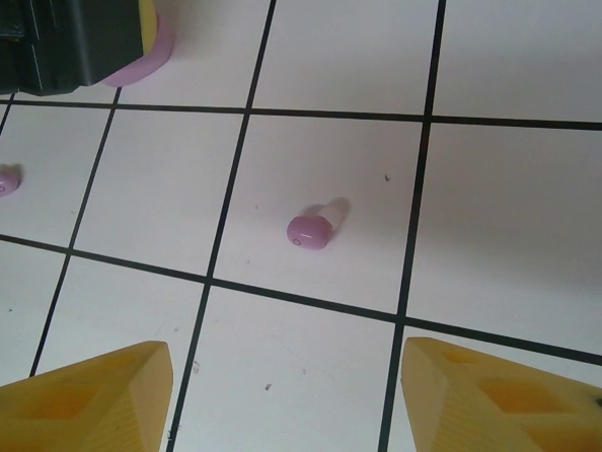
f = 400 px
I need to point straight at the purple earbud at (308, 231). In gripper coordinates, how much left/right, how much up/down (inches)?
right by 0.5 in, down by 0.8 in
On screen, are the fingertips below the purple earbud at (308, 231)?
yes
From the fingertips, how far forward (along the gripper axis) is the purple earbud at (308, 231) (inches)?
3.9 in
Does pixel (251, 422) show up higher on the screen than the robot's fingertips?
no
